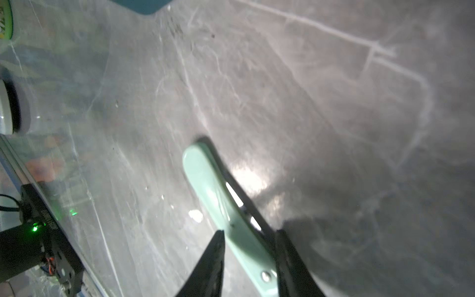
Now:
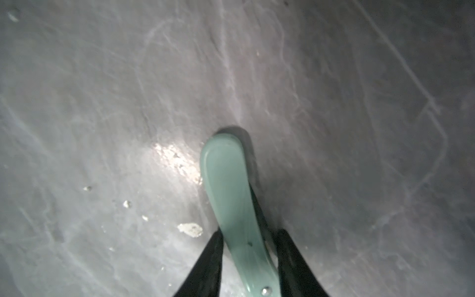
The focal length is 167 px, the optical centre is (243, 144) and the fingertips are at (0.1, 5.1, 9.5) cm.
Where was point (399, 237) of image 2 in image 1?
[409, 230]
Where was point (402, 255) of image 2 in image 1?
[426, 259]
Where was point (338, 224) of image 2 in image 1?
[312, 211]
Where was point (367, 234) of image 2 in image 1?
[355, 224]
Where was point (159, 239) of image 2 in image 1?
[181, 223]
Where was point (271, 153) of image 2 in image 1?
[231, 146]
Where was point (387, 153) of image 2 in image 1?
[340, 120]
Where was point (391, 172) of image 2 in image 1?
[355, 142]
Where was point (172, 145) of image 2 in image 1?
[176, 153]
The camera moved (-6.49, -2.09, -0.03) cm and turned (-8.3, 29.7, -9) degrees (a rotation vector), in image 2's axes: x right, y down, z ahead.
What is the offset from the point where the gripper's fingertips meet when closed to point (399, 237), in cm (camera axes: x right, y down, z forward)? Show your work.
In image 1: (409, 230)
Lens distortion: small
With the camera's turn undone = (409, 230) rotated by (8.3, -29.7, 9) degrees = (276, 196)
Shift in x = 276 - 399 = -123 px
Pixels from centre = 276 - 243 = 33 px
Depth = (focal length · move right - pixels from centre · move ahead) / shift = (167 · (-6.49) - 33 · (-0.03)) / (-123) = (-1083.83 - (-0.99)) / (-123) = -1082.84 / (-123) = 8.8 cm
Right of the camera ≈ 8.2 cm
Down from the camera ≈ 4.6 cm
Offset = (right, down, depth) - fingertips = (8.2, 4.6, 8.8) - (0.1, 5.1, 9.5) = (8.1, -0.5, -0.7) cm
Is that point where the fingertips would close? no
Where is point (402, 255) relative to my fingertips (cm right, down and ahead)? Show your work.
In image 1: (426, 259)
Lens distortion: small
With the camera's turn undone = (426, 259) rotated by (8.3, -29.7, 9) degrees = (280, 214)
Shift in x = 280 - 402 = -122 px
Pixels from centre = 280 - 243 = 37 px
Depth = (focal length · move right - pixels from centre · move ahead) / shift = (167 · (-6.49) - 37 · (-0.03)) / (-122) = (-1083.83 - (-1.11)) / (-122) = -1082.72 / (-122) = 8.9 cm
Right of the camera ≈ 8.4 cm
Down from the camera ≈ 5.5 cm
Offset = (right, down, depth) - fingertips = (8.4, 5.5, 8.9) - (0.1, 5.1, 9.5) = (8.3, 0.4, -0.6) cm
Is that point where the fingertips would close? no
